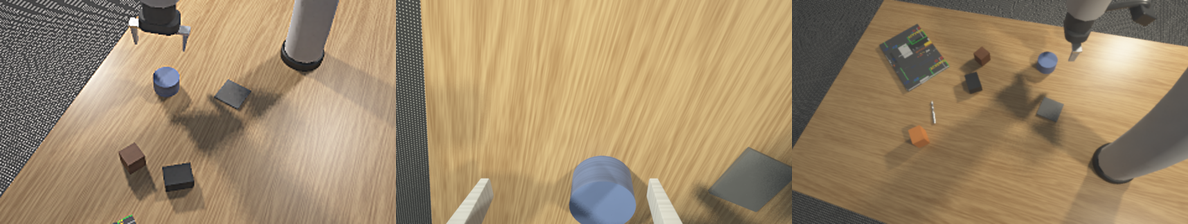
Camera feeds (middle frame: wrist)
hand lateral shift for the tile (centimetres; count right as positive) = +15
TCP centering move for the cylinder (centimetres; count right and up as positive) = (+2, -3)
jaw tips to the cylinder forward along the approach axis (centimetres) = 3
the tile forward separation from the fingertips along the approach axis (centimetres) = 5
